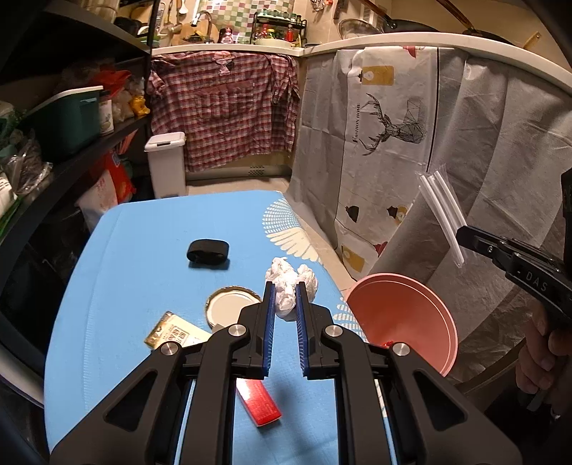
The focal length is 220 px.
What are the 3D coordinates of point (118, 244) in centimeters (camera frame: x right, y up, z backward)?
(-32.2, -2.3, -33.1)

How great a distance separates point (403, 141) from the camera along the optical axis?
46.9 cm

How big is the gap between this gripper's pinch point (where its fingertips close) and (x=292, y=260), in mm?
238

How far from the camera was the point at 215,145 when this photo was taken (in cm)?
109.0

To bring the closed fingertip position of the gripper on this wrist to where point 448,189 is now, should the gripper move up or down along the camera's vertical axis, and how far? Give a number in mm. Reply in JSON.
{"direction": "up", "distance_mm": 76}

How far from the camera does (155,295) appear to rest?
27.0 cm

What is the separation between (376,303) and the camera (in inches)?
17.35

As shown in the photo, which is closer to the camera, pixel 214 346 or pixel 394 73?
pixel 214 346

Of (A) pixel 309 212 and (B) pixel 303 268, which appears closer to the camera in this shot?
(B) pixel 303 268

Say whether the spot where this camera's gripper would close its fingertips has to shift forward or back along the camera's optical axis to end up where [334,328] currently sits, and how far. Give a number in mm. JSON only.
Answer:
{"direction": "back", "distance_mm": 53}

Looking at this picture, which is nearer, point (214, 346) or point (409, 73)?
point (214, 346)

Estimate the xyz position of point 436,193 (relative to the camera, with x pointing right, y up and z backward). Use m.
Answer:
(0.142, 0.037, -0.171)

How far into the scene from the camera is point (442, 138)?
1.190 feet

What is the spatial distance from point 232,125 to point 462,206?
43.50 inches

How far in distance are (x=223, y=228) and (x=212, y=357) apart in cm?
37.3

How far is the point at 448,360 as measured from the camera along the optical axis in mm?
256

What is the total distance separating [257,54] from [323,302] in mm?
1191

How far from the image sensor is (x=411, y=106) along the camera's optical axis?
1.337 ft

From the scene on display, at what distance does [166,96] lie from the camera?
829mm

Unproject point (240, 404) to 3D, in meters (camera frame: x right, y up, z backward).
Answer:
(-0.049, -0.181, -0.177)

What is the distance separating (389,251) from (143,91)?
1.242 metres

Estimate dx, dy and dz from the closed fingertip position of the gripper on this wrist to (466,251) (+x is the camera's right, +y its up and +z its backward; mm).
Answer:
(161, 18, -18)

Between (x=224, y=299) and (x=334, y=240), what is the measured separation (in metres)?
0.672

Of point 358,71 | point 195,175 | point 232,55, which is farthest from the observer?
point 195,175

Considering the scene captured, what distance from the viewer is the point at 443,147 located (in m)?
0.343

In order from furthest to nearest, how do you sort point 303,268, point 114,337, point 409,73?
point 409,73, point 114,337, point 303,268

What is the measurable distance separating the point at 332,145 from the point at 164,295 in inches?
28.66
